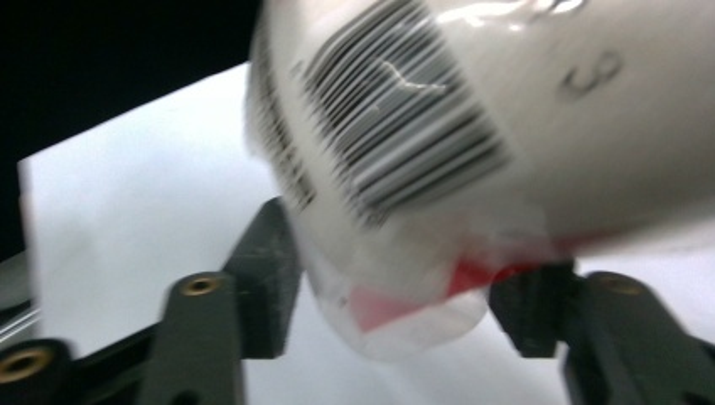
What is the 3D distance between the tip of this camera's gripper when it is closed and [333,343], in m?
0.086

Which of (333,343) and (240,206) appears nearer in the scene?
(333,343)

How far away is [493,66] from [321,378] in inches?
5.91

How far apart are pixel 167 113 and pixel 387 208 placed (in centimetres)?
33.3

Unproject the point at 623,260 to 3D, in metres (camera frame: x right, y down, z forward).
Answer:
(0.127, 0.028, 0.174)

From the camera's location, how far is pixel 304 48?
80 millimetres

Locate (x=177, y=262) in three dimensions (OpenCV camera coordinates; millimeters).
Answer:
(-107, 36, 218)

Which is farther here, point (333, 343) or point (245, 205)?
point (245, 205)

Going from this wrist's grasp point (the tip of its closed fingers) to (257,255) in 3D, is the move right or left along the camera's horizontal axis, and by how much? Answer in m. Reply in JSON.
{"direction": "left", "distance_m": 0.030}

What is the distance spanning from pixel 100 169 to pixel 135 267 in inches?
4.73

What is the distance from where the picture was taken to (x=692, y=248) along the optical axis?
0.173 metres

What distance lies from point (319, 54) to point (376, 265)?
4.6 cm

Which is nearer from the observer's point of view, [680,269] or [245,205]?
[680,269]

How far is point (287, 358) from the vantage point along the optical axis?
17.0 centimetres

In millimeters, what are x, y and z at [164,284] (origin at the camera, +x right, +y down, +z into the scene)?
(-110, 47, 209)

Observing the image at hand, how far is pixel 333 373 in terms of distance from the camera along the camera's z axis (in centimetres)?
16.1

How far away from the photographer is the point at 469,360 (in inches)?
6.14

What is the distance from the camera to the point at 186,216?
24.2cm

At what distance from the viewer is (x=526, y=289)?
0.077 m

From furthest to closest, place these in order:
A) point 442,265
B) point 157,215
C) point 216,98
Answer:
1. point 216,98
2. point 157,215
3. point 442,265

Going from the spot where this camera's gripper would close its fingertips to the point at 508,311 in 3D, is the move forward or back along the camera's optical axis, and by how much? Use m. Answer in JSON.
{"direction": "back", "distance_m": 0.028}

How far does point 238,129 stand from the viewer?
299mm

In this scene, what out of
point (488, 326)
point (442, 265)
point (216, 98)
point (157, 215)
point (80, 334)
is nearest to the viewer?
point (442, 265)

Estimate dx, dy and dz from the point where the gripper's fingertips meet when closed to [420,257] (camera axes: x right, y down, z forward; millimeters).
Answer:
(3, 4, -45)

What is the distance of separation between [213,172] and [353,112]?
0.232 meters

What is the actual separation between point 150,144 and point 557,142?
325mm

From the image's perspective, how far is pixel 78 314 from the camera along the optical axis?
205 mm
